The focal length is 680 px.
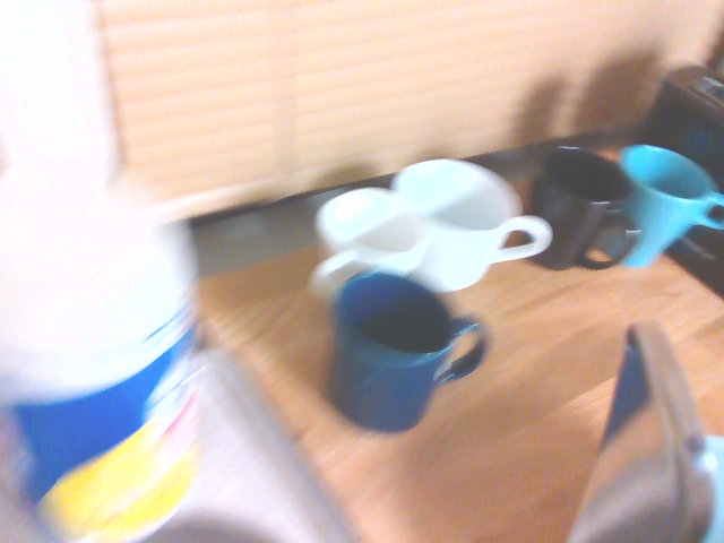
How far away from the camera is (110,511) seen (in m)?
0.352

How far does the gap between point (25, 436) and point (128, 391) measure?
0.049 m

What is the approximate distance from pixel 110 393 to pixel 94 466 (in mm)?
51

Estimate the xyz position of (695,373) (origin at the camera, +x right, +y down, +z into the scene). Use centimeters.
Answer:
(28.6, 9.4, 59.8)

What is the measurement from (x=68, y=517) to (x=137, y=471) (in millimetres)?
43

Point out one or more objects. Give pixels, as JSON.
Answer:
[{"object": "spoon", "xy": [649, 453]}]

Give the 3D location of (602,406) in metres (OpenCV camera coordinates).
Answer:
(0.190, 0.113, 0.550)

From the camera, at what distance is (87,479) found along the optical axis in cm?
32.9

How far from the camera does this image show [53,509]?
0.343 metres

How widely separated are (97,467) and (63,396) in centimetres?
5.7

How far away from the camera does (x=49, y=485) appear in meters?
0.329

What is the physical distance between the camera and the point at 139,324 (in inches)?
11.20

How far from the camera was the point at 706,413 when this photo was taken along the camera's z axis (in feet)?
1.863

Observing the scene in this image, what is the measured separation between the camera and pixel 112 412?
305 millimetres

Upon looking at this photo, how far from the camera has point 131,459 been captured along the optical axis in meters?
0.335
